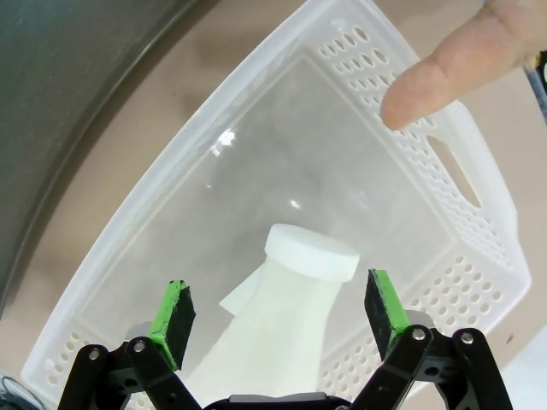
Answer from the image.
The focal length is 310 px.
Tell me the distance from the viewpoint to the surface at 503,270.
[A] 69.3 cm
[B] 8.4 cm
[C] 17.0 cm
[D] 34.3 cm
C
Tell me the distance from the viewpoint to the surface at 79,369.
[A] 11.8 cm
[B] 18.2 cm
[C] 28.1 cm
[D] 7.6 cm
D
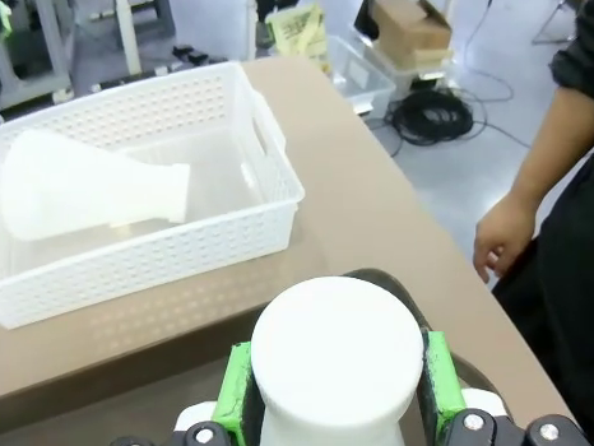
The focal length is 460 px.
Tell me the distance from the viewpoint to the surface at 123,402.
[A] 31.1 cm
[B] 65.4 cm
A
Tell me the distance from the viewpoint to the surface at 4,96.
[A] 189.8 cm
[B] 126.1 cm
A
